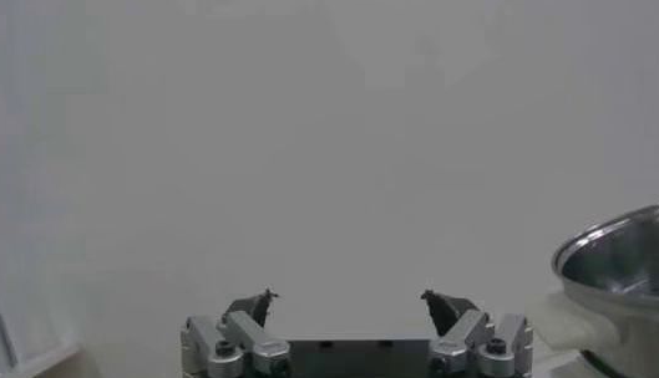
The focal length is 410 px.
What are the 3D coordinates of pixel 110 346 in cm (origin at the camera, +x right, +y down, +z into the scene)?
(-34.2, 24.5, 62.2)

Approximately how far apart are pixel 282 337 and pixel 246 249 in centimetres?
14.9

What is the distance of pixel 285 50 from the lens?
0.609 m

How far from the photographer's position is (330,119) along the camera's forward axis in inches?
24.16

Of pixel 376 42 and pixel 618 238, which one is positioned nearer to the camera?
pixel 618 238

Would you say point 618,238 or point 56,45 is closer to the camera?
point 618,238

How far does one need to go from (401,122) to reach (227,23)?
0.295 meters

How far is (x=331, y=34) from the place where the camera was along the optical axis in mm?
608

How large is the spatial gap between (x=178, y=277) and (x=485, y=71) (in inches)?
21.86

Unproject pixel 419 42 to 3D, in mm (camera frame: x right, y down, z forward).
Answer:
(131, -214, 609)

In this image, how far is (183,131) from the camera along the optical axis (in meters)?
0.613

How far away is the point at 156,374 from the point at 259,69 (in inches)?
19.56

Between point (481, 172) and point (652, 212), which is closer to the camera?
point (652, 212)

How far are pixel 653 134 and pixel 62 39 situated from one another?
88.9cm

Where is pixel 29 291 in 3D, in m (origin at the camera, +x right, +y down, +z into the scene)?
(-0.463, 0.158, 0.617)

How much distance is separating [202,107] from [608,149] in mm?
613

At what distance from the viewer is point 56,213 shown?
2.016 feet

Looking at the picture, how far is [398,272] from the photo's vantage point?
0.625 metres

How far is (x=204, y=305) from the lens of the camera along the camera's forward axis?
0.622 meters

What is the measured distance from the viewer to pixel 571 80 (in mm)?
611

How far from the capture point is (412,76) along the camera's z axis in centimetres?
61.1
